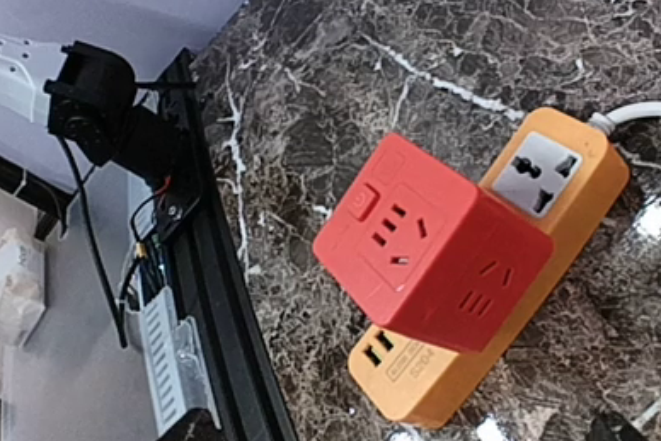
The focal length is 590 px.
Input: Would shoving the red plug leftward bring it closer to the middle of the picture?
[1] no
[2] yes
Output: [2] yes
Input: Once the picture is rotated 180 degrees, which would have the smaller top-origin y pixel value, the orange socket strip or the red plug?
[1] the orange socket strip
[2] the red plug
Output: [1] the orange socket strip
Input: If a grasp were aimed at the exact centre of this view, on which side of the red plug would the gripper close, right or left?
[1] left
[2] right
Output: [1] left
